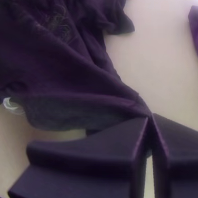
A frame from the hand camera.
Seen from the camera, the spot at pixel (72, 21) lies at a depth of 31 cm.
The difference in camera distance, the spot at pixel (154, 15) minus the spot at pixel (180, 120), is 6 cm.
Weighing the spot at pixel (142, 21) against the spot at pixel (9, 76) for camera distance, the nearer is the spot at pixel (9, 76).
